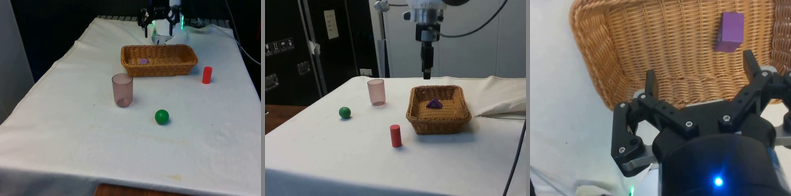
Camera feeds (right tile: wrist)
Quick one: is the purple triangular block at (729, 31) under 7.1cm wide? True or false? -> True.
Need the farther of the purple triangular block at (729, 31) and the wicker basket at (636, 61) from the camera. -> The wicker basket.
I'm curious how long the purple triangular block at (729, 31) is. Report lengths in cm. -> 5.9cm.
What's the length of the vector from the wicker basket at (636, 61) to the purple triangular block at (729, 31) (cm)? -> 15.0cm.
